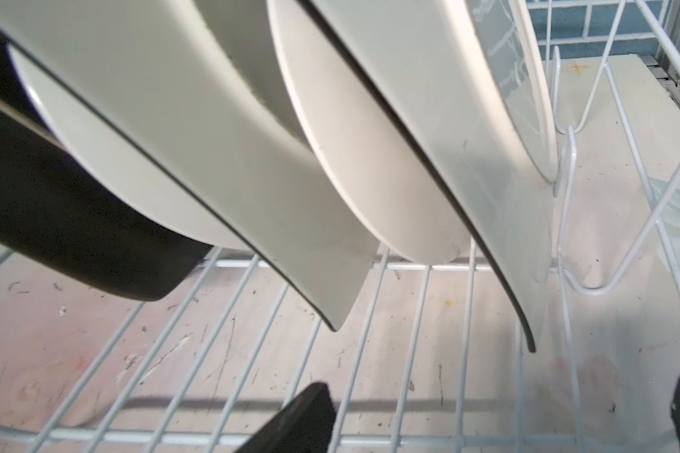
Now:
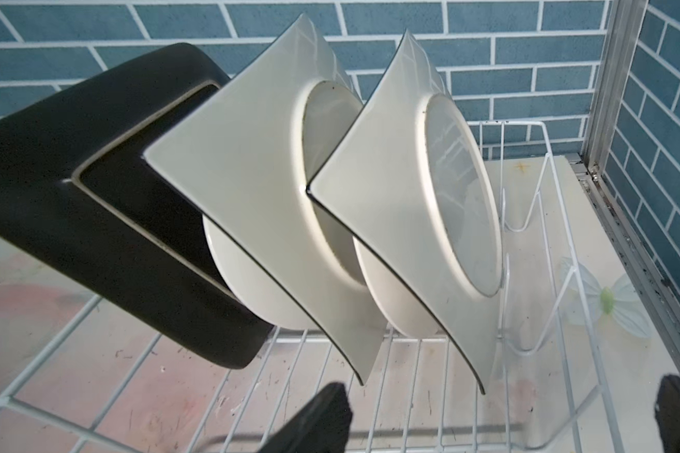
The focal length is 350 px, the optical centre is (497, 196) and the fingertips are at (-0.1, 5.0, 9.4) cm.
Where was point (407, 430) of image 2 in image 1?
[406, 401]
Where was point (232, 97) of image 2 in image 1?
out of view
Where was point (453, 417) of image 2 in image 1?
[482, 388]
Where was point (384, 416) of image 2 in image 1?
[372, 379]
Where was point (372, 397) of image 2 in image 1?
[349, 350]
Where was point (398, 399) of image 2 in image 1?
[394, 355]
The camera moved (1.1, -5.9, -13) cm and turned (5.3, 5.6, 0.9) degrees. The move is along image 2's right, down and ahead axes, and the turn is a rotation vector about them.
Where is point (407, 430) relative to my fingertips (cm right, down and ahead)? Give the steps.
Same point in image 1: (406, 401)
Lens distortion: small, but non-square pixels can throw off triangulation
Depth ≈ 27.7 cm
Right of the camera ≈ -7.2 cm
Down from the camera ≈ 17.3 cm
Offset = (right, down, depth) - fingertips = (-7.2, 17.3, 27.7) - (-0.1, 5.0, 9.4) = (-7.1, 12.3, 18.3) cm
Between the fingers? no
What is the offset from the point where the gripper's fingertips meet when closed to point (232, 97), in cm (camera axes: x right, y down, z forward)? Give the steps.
Same point in image 1: out of view, so can't triangulate
Depth ≈ 18.8 cm
Right of the camera ≈ -14.3 cm
Down from the camera ≈ -5.0 cm
Offset = (right, down, depth) - fingertips = (-14.3, -5.0, 18.8) - (-0.1, 5.0, 9.4) = (-14.2, -10.0, 9.4) cm
Between the fingers? no
